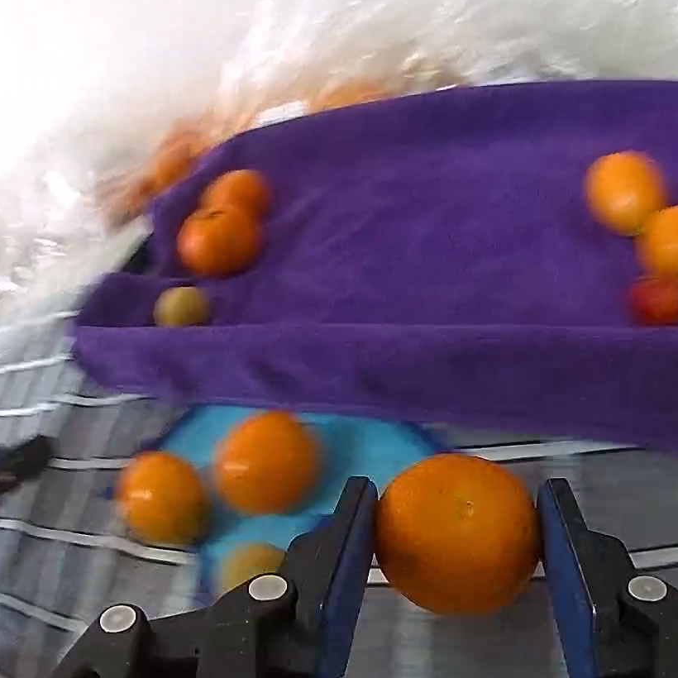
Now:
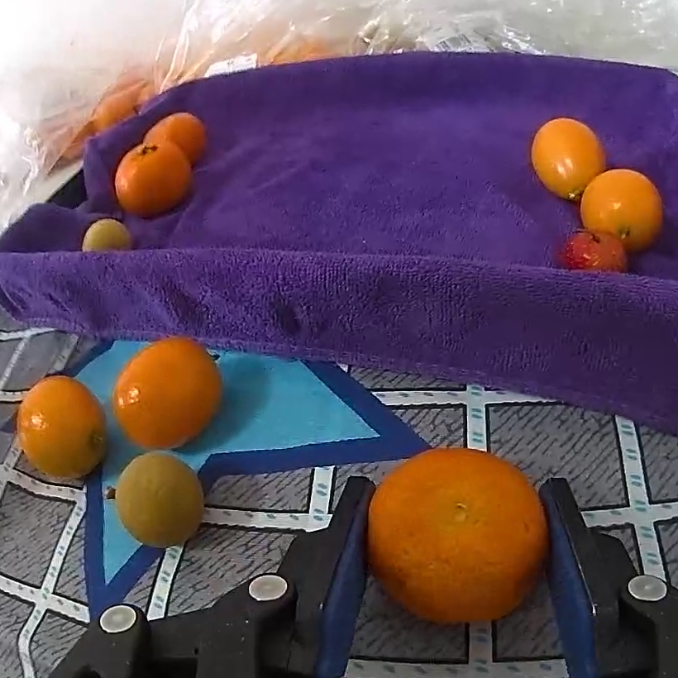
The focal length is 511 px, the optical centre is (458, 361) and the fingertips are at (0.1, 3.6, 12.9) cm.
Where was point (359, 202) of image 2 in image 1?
[429, 251]
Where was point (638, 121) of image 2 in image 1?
out of view
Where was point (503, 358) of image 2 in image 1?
[584, 411]
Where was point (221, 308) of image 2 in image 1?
[306, 378]
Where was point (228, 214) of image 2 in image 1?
[301, 272]
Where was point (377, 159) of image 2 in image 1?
[442, 204]
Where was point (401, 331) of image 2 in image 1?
[484, 391]
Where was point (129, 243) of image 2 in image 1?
[206, 310]
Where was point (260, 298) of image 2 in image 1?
[345, 368]
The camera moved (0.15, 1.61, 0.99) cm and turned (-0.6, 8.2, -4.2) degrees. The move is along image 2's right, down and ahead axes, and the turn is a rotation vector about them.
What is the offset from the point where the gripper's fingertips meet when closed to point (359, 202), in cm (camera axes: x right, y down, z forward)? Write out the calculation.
Same point in image 1: (429, 251)
Lens distortion: too large to triangulate
Depth by eye ≈ 21.2 cm
Right of the camera ≈ -4.3 cm
Down from the camera ≈ -6.9 cm
Offset = (right, down, depth) - fingertips = (-4.3, -6.9, 21.2) - (0.1, 3.6, 12.9) = (-4.4, -10.5, 8.3) cm
Between the fingers? no
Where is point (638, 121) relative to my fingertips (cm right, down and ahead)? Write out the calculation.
Same point in image 1: out of view, so can't triangulate
Depth by eye ≈ 24.4 cm
Right of the camera ≈ 9.8 cm
Down from the camera ≈ -13.0 cm
Offset = (right, down, depth) - fingertips = (9.8, -13.0, 24.4) - (0.1, 3.6, 12.9) = (9.7, -16.6, 11.5) cm
Between the fingers? no
